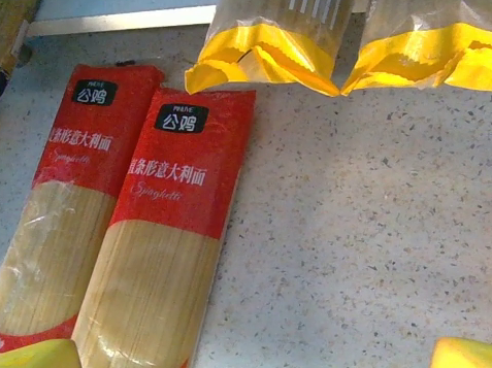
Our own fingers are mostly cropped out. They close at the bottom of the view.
What forward advance puts the fingertips level with the long yellow pack at column 456, row 22? About 114 millimeters.
What forward advance puts the fingertips level with the long red spaghetti pack at column 41, row 282? About 155 millimeters.
Does the hand's line of travel pass the long yellow pack at column 456, row 22 at a distance of 50 millimeters or less? No.
